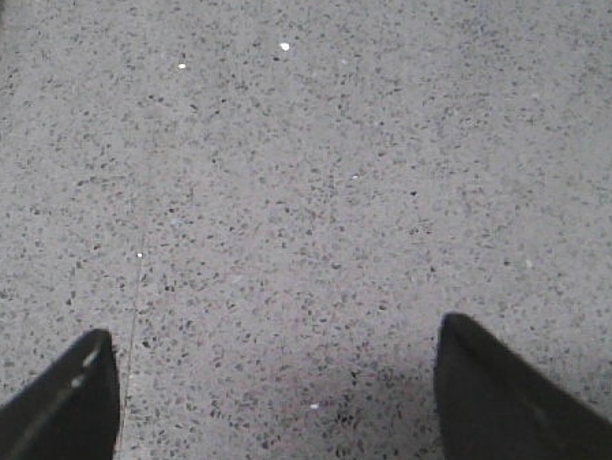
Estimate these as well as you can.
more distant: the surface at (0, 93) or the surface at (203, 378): the surface at (0, 93)
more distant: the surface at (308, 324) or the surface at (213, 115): the surface at (213, 115)
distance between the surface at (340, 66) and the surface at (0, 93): 169 millimetres
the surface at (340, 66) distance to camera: 331 millimetres
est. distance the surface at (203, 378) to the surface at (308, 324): 46 millimetres
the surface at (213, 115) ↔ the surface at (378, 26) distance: 98 millimetres
